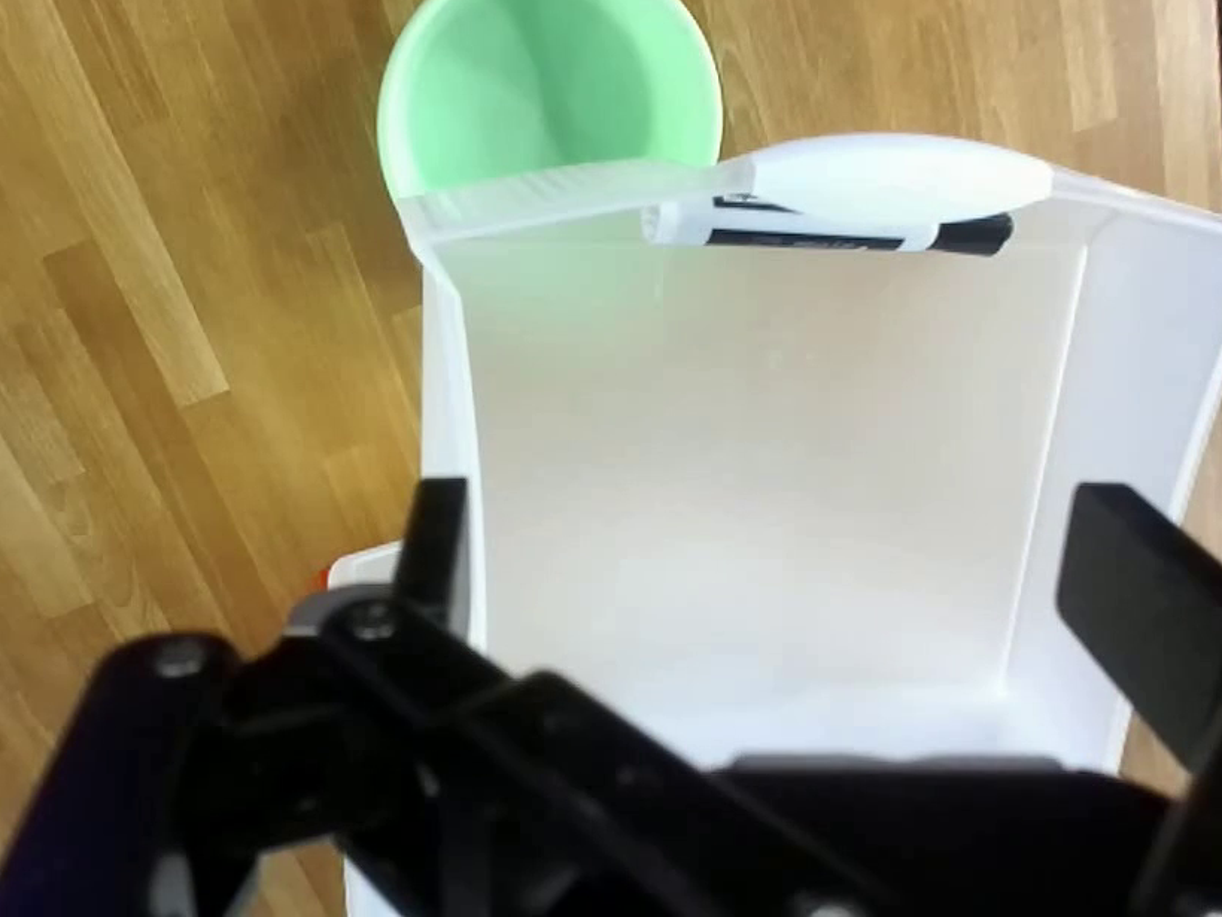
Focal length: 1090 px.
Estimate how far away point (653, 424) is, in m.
0.361
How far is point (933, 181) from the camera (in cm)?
27.9
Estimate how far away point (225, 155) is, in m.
0.509
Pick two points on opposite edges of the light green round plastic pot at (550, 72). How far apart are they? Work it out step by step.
True size ≈ 13.0 cm
Opposite edges: (391, 51), (694, 19)
Size in pixels = √((694 − 391)² + (51 − 19)²) = 305 px
